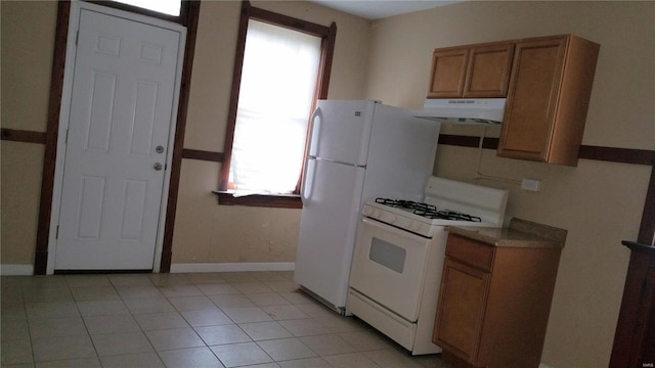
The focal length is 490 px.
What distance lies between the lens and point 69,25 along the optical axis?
371 cm

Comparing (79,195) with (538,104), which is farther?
(79,195)

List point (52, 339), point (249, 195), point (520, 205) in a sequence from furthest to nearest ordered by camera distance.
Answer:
point (249, 195) → point (520, 205) → point (52, 339)

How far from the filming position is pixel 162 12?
4062 millimetres

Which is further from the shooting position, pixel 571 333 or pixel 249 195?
pixel 249 195

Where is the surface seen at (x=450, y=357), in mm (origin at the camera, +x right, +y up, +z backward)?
(803, -1129, -3188)

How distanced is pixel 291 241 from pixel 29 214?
2.29 metres

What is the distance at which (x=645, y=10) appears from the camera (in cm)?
282

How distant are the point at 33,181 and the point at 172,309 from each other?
1478mm

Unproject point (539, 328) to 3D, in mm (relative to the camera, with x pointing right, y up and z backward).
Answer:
(1356, -925, -3127)

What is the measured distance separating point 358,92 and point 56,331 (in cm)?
352

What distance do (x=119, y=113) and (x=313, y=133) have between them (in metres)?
1.60

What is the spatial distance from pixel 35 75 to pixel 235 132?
64.3 inches

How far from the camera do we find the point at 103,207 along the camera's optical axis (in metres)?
4.01

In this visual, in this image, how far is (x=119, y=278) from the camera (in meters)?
4.01

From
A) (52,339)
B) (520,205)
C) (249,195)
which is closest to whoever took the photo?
(52,339)

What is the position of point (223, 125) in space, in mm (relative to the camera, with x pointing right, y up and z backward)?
(-942, 533, -4438)

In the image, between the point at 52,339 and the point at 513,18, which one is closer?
the point at 52,339

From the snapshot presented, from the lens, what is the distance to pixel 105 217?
403 centimetres

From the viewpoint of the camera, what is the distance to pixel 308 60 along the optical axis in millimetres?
4848

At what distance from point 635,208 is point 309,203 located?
239 cm

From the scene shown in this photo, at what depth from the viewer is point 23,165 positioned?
3.68 meters

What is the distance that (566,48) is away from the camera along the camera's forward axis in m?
2.85
